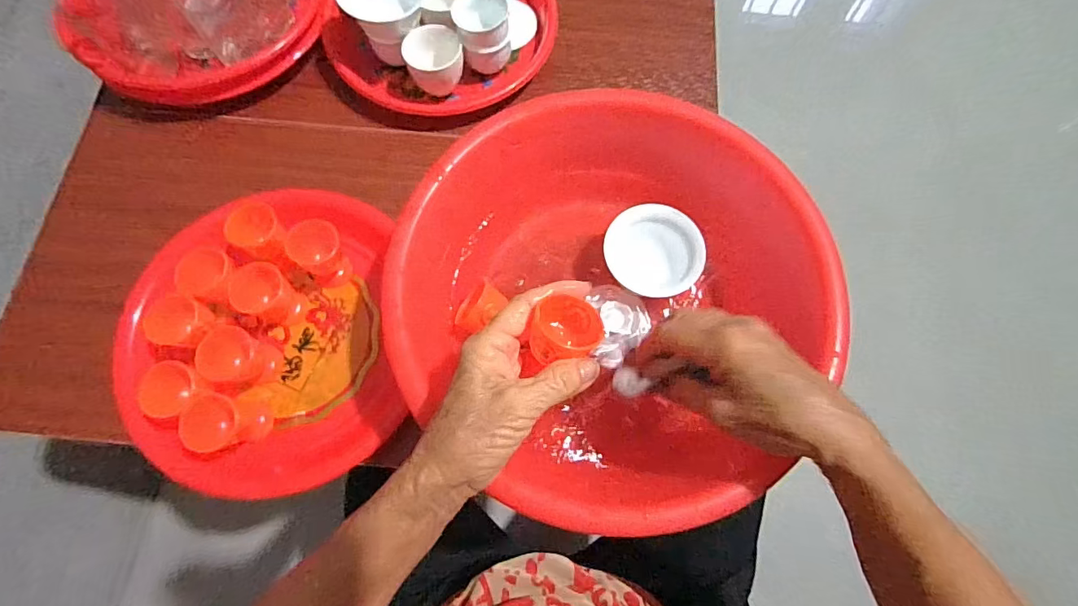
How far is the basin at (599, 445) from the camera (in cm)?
39.0
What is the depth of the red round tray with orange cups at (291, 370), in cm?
39.8
